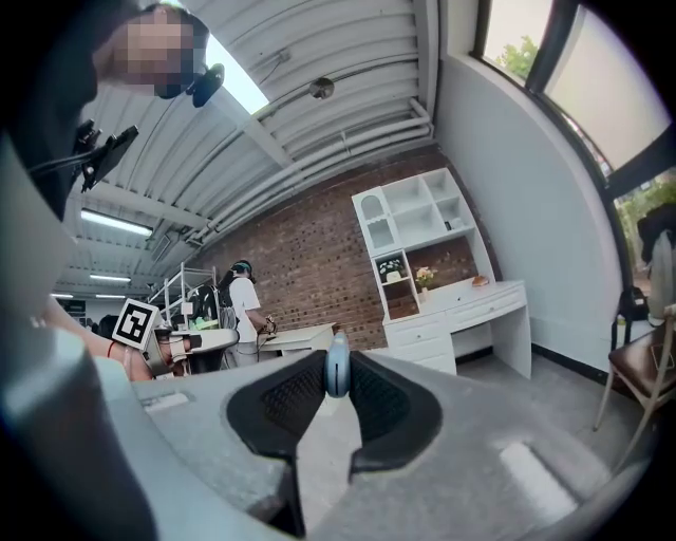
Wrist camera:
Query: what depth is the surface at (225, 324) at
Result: Depth: 103 centimeters.
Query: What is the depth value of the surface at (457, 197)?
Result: About 119 centimeters.
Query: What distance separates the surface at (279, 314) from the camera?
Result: It's about 198 centimeters away.
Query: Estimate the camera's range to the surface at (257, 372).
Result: Somewhere near 7 centimeters.
